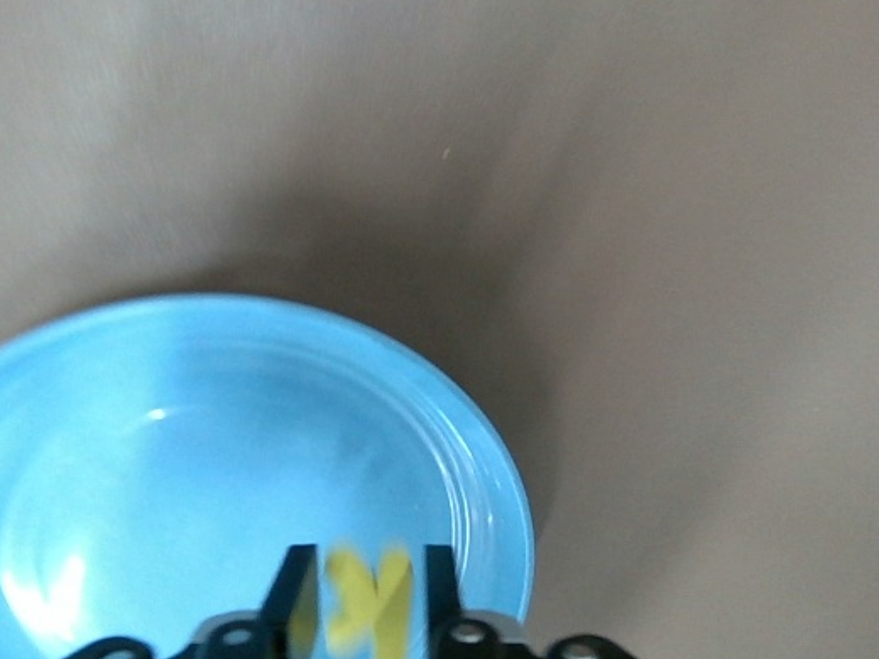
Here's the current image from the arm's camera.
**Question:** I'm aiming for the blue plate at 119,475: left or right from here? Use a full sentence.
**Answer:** Horizontally, the blue plate at 119,475 is offset from the gripper to the left.

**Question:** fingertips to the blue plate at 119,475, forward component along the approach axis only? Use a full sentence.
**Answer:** Only counting the approach direction, the blue plate at 119,475 is forward of the fingertip plane by 35mm.

